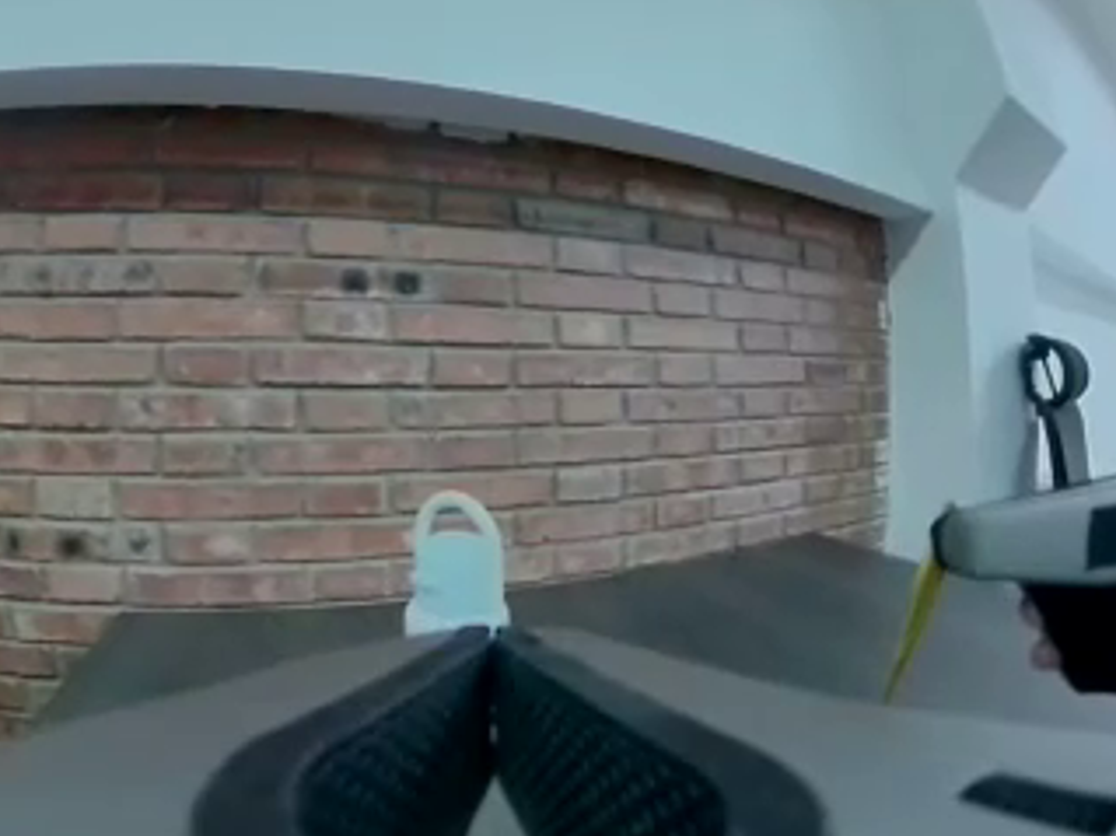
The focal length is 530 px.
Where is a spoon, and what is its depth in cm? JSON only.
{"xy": [914, 624], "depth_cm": 16.4}
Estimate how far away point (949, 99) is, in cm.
83.4
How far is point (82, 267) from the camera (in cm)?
58.6
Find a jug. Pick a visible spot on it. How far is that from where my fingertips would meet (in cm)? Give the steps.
Where the fingertips would meet: at (534, 612), depth ≈ 11.0 cm
Jug: at (456, 568), depth ≈ 39.3 cm
Ahead = object depth − fingertip depth = 39.3 − 11.0 = 28.3 cm
Right of the fingertips ≈ -4.0 cm
Down from the fingertips ≈ 10.1 cm
Total distance = √(ahead² + right² + down²) = √(28.3² + (-4.0)² + 10.1²) = 30.3 cm
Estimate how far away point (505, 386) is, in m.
0.760
